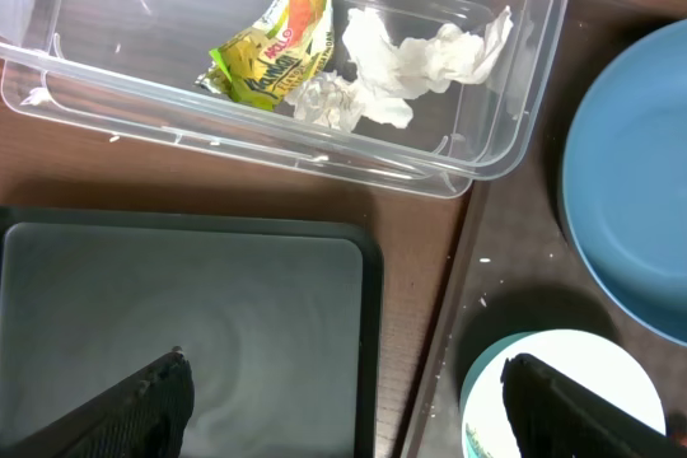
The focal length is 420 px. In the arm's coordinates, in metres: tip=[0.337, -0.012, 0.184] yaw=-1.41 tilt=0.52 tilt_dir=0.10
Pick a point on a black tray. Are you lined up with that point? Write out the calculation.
Black tray: pixel (5, 246)
Spot straight below the gripper: (333, 294)
Offset right in the image ≈ -0.228 m
Offset up in the image ≈ 0.031 m
Image right, in the arm's axes = (cos(yaw), sin(yaw)) = (cos(-1.41), sin(-1.41)) = (0.160, -0.987)
Image up, in the arm's axes = (-sin(yaw), cos(yaw)) = (0.987, 0.160)
Move = offset right × image right + offset up × image up = -0.228 × (0.160, -0.987) + 0.031 × (0.987, 0.160) = (-0.006, 0.230) m
New position = tip + move = (0.337, -0.012) + (-0.006, 0.230) = (0.331, 0.218) m
Length of the move = √((-0.006)² + 0.230²) = 0.230 m
Lined up (within 0.02 m)? 0.230 ≥ 0.02, so no
